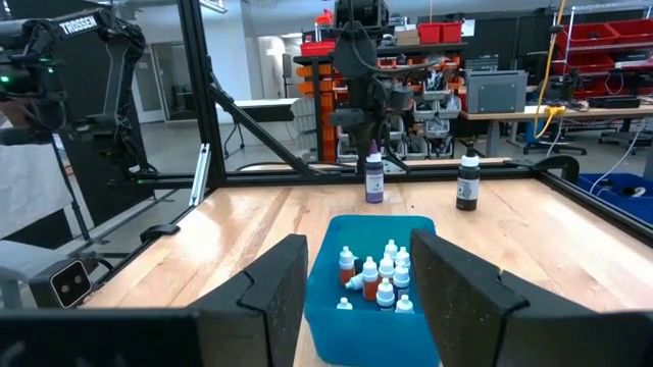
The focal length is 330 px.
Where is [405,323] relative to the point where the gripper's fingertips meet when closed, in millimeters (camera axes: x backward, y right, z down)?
(-161, 51, 95)

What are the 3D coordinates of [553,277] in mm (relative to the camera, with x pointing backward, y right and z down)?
(-402, 273, 114)

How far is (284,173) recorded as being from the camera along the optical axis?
0.846m

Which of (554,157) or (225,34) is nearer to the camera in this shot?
(554,157)

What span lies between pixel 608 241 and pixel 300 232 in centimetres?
46.5

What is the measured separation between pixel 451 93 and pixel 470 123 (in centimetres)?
47.0

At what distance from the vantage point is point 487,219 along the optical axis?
0.571m

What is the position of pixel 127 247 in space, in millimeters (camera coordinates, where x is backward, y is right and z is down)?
(-2875, -1784, 546)

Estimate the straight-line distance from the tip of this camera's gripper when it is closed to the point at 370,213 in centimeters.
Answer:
52.2

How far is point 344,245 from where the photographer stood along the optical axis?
16.83 inches

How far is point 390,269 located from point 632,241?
0.381 meters

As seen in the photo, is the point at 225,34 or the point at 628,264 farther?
the point at 225,34

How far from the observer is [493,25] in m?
4.086

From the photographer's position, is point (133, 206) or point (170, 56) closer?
point (133, 206)

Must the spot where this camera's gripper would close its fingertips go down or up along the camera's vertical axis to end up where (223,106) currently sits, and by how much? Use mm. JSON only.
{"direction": "up", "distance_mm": 205}

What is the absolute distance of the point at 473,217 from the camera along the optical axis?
0.583 m

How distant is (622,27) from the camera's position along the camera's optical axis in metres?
3.787

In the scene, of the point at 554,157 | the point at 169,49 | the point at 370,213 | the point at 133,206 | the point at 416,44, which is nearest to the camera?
the point at 370,213

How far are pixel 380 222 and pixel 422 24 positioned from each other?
2.153 m

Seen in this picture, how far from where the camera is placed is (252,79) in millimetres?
4640

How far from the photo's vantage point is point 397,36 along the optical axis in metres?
2.287

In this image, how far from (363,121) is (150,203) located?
142.69 inches

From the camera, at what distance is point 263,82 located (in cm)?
464.5

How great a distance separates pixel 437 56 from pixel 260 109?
8.726ft

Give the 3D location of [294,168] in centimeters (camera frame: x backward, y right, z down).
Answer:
(-82.1, -9.0, -4.0)

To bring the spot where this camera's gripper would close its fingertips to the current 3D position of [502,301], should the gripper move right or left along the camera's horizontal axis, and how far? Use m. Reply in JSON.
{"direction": "right", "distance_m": 0.022}

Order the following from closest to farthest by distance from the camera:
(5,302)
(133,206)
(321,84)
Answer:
(5,302)
(321,84)
(133,206)
